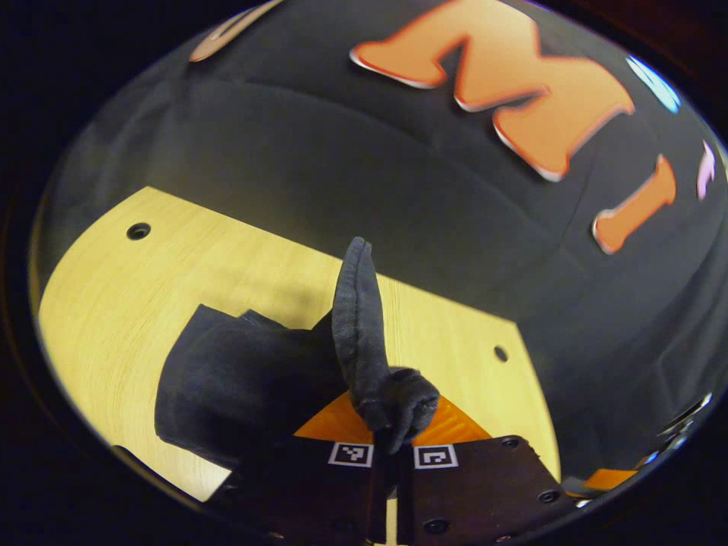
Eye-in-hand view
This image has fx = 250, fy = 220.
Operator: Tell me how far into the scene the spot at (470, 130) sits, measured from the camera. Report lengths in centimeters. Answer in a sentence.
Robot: The estimated depth of the spot at (470, 130) from the camera is 31.5 centimeters.
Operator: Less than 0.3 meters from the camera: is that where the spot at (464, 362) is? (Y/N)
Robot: N.
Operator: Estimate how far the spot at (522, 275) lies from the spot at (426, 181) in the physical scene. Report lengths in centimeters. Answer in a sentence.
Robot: Measured in 3D, the distance from the spot at (426, 181) to the spot at (522, 275) is 38.7 centimeters.
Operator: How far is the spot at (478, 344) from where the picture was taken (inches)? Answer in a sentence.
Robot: The range from the camera to the spot at (478, 344) is 22.9 inches.
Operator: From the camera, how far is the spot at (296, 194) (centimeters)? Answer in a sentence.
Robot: The spot at (296, 194) lies at roughly 48.8 centimeters from the camera.
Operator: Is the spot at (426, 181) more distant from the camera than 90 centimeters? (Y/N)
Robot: N.
